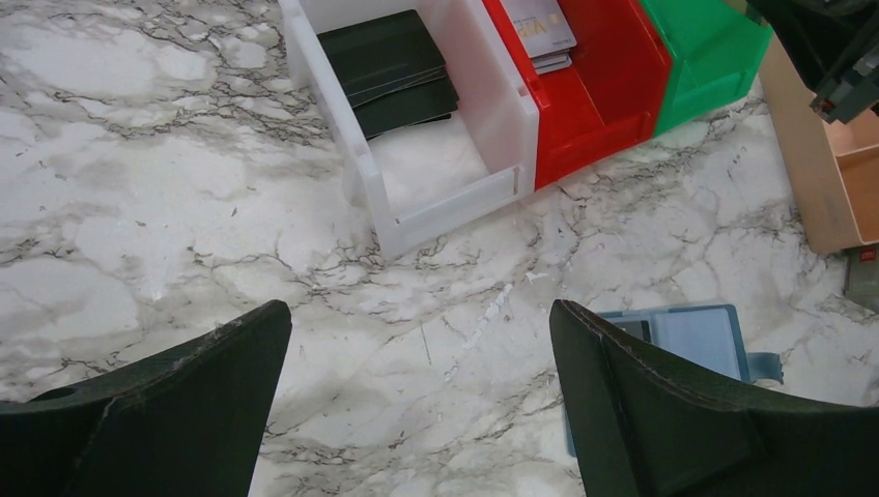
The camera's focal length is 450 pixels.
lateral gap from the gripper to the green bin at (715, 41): right: 24.8 centimeters
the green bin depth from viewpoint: 38.9 centimeters
